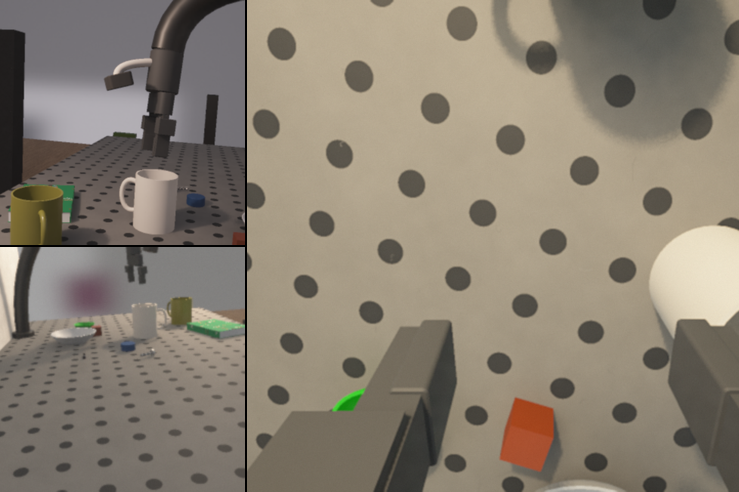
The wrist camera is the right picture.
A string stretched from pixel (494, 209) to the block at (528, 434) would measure 180 millimetres.
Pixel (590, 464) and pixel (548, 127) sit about 297 millimetres from each other.
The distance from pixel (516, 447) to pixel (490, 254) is 157 millimetres.
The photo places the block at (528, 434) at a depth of 305 millimetres.
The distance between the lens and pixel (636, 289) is 296 millimetres.
